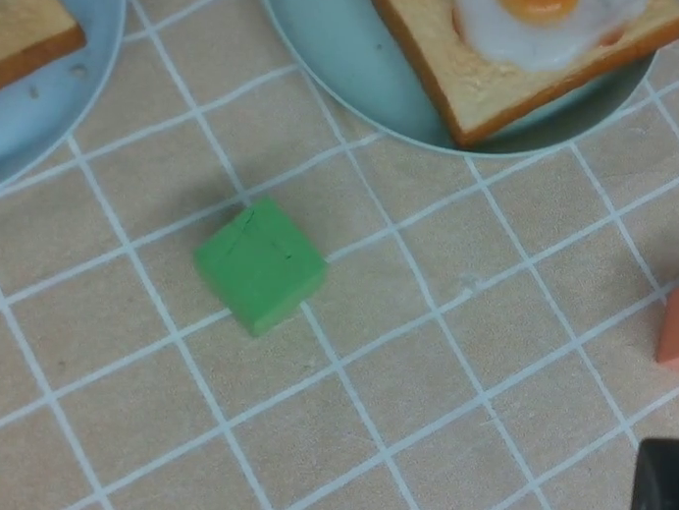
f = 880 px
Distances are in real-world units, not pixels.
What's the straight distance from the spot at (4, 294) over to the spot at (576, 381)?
0.228 m
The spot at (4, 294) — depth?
0.348 m
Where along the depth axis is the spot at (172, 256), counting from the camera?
0.359 m
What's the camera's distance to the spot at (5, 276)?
0.350 m
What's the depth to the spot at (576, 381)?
0.364 m
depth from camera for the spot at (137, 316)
0.351 m
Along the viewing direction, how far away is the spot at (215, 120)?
0.377 m
